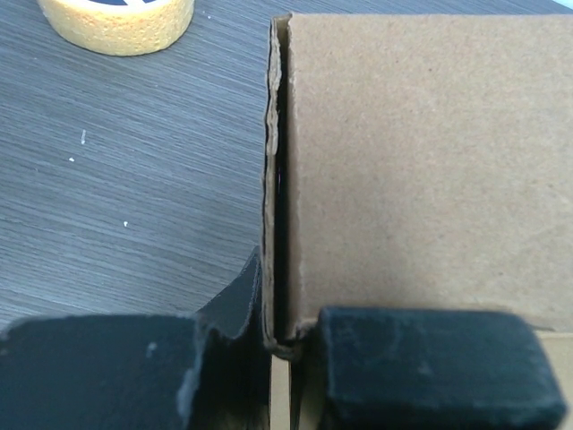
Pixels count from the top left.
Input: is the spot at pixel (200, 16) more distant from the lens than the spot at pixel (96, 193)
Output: yes
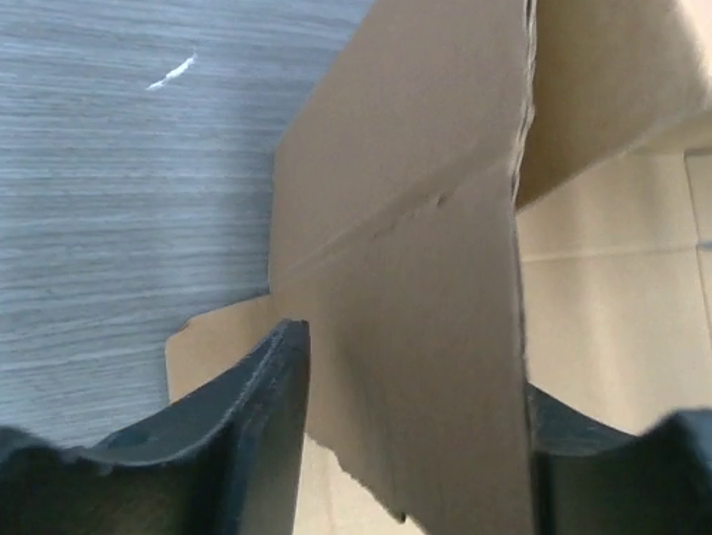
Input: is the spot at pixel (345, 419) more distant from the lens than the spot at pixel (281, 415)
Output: yes
